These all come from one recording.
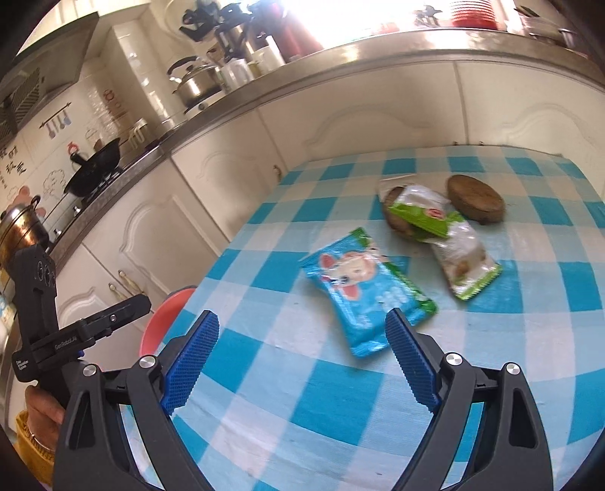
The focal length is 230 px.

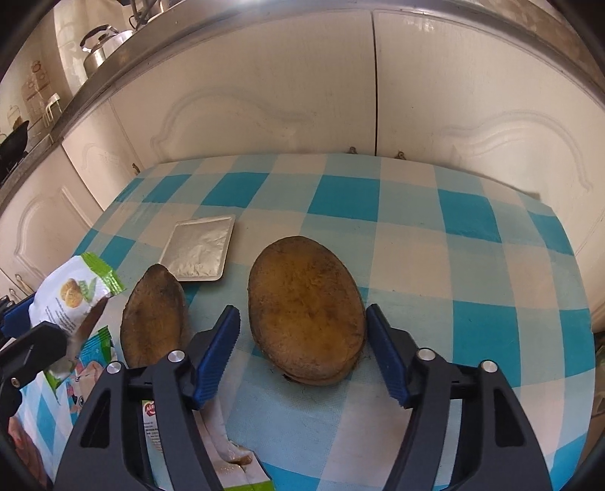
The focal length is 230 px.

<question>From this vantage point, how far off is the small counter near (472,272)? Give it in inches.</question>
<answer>Roughly 5.1 inches</answer>
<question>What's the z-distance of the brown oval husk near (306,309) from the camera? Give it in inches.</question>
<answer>Roughly 4.5 inches</answer>
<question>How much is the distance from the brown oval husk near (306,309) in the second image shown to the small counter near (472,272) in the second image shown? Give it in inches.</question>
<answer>Roughly 4.6 inches</answer>
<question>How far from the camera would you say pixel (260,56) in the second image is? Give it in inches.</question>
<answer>Roughly 6.6 inches</answer>
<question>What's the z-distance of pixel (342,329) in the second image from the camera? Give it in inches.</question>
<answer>Roughly 4.2 inches</answer>
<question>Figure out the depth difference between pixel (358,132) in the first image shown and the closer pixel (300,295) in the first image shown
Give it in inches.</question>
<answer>Roughly 6.6 inches</answer>
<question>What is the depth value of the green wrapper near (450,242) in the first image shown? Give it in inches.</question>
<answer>Roughly 6.7 inches</answer>
